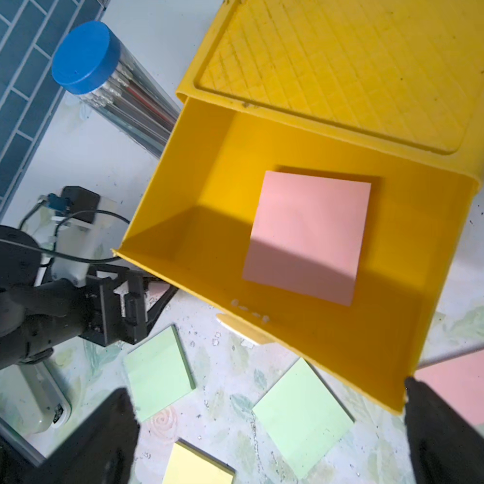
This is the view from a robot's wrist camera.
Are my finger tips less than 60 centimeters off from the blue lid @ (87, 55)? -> Yes
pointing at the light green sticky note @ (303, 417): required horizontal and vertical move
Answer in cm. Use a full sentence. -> To point right at the light green sticky note @ (303, 417), I need to shift 3.7 centimeters to the right and 24.4 centimeters down.
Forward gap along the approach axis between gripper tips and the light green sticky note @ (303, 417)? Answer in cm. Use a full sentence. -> The along-axis distance from the fingertips to the light green sticky note @ (303, 417) works out to 15.4 centimeters.
